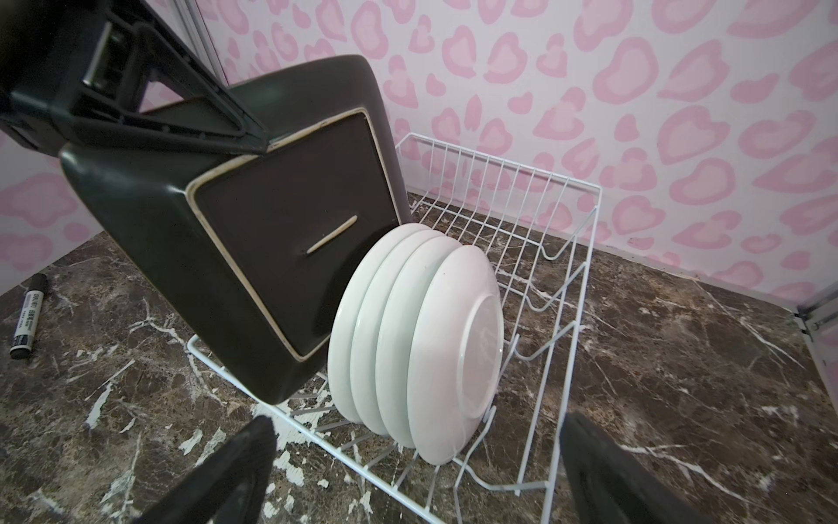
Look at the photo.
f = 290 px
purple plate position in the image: not in frame
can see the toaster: no
